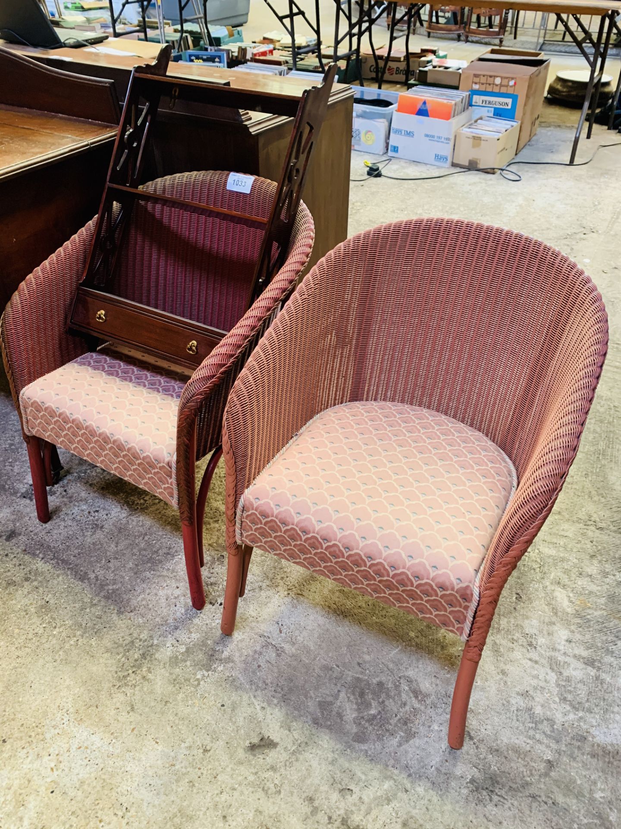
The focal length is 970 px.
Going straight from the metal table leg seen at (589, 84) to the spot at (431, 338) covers 10 ft.
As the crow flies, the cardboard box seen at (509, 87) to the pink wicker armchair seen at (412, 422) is 10 ft.
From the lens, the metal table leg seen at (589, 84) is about 14 ft away.
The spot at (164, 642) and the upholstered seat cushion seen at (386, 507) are 2 ft apart.
